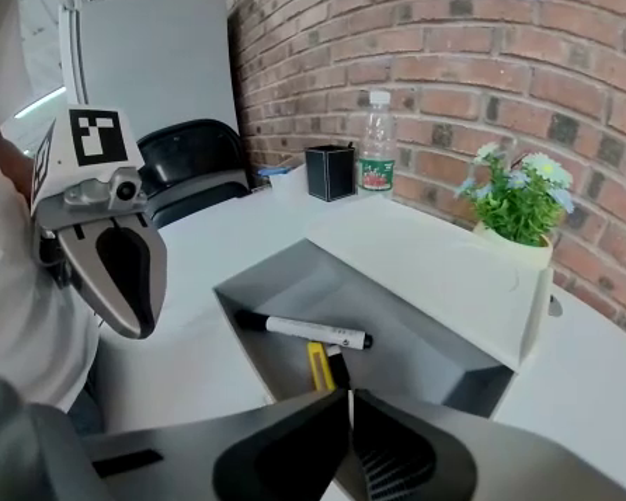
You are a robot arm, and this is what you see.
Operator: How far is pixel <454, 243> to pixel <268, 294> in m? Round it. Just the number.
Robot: 0.22
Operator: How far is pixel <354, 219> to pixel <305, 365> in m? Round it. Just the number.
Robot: 0.17
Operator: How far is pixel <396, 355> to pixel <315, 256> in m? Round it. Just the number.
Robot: 0.15
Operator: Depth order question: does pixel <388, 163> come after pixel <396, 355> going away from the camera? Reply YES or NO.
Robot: YES
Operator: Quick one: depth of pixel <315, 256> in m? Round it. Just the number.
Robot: 0.26
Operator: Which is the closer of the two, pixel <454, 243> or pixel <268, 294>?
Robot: pixel <454, 243>
